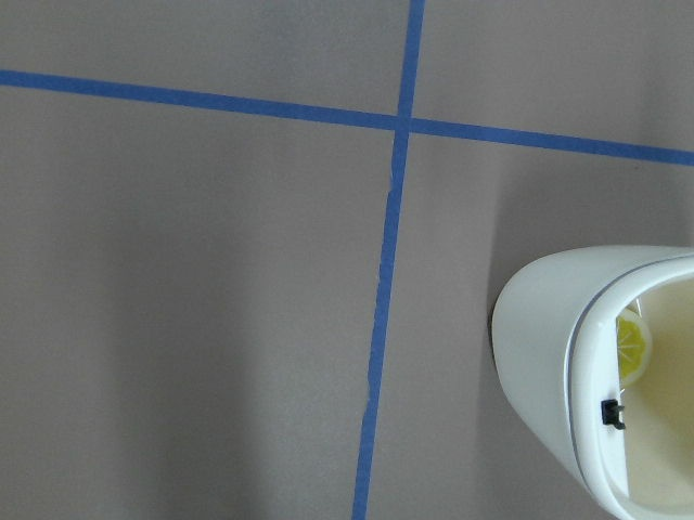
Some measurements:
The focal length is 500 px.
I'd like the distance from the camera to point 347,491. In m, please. roughly 0.364 m
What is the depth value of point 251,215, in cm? roughly 34.6 cm
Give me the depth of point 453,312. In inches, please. roughly 14.2 in
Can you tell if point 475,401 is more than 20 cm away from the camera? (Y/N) Y
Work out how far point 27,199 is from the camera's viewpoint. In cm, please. roughly 33.5 cm
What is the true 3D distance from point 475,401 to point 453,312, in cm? roughly 6.8 cm
